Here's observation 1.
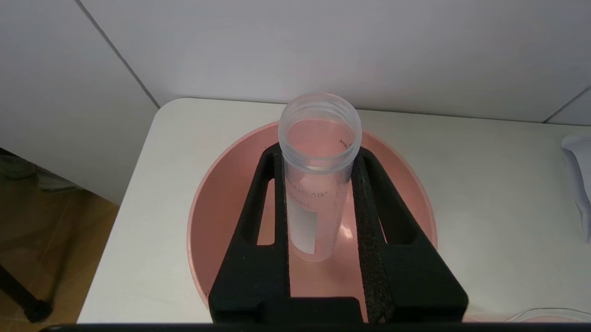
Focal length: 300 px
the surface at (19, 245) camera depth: 1037 mm.
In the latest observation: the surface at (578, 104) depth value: 259 mm.
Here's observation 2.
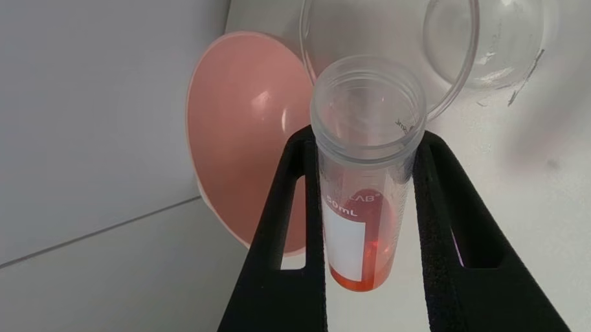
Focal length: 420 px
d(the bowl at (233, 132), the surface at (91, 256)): 217 mm.
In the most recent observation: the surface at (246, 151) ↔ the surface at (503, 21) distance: 210 mm.
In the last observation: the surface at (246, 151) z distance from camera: 344 mm.
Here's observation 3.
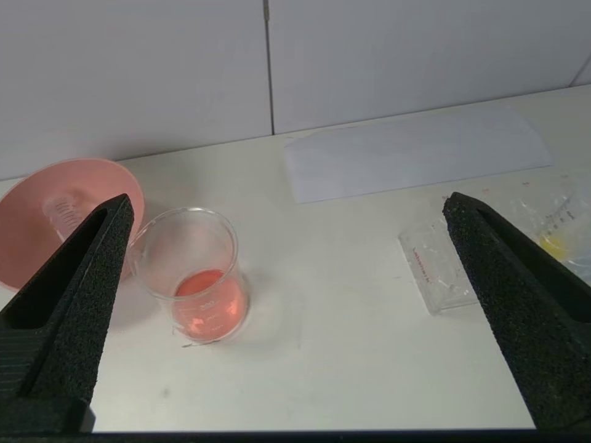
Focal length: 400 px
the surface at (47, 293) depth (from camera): 78 mm.
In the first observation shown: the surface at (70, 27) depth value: 243 mm.
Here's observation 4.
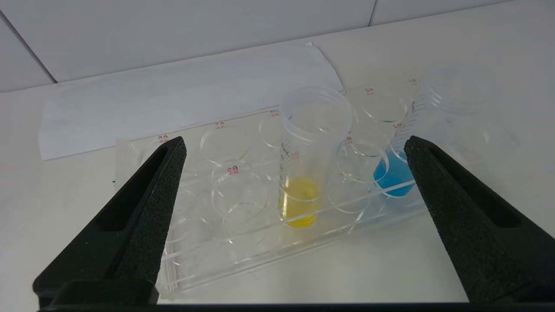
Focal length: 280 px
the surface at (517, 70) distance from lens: 336 mm.
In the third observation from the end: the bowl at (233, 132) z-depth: 340 mm.
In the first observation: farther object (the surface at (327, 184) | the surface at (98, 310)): The surface at (98, 310).
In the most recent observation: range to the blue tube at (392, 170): 174 mm.
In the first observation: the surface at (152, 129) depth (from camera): 307 mm.
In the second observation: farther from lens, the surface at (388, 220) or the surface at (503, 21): The surface at (503, 21).
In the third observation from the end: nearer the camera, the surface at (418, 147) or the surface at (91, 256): The surface at (418, 147).
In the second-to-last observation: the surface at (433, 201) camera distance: 447 mm.
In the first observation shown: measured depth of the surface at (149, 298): 238 mm.
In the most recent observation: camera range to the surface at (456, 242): 87 mm.
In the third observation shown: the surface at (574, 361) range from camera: 74 mm.
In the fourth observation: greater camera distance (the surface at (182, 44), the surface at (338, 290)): The surface at (182, 44).
